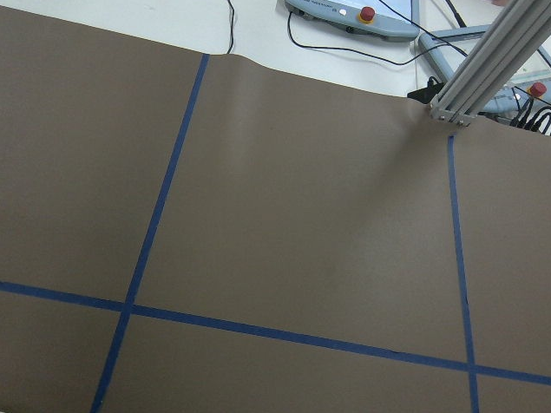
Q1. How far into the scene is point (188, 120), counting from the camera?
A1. The distance from the camera to point (188, 120) is 56.2 cm.

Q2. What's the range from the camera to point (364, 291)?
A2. The depth of point (364, 291) is 49.1 cm.

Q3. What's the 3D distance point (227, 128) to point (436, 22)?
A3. The vector from point (227, 128) to point (436, 22) has a length of 66.1 cm.

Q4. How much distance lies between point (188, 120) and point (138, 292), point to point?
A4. Point (138, 292) lies at a distance from point (188, 120) of about 24.7 cm.

